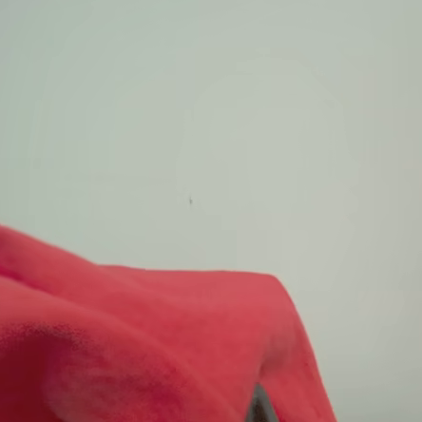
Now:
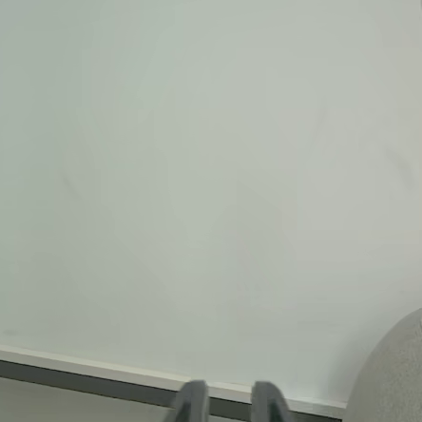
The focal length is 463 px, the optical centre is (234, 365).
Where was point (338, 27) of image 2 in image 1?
[125, 218]
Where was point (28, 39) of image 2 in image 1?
out of view
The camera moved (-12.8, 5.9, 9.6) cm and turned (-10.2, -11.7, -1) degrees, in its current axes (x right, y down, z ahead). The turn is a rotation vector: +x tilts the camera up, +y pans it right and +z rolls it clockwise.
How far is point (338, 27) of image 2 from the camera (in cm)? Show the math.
Match in image 1: (125, 218)
Lens distortion: too large to triangulate
Depth ≈ 48.2 cm
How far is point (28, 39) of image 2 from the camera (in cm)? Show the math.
Match in image 1: out of view, so can't triangulate
Depth ≈ 54.3 cm
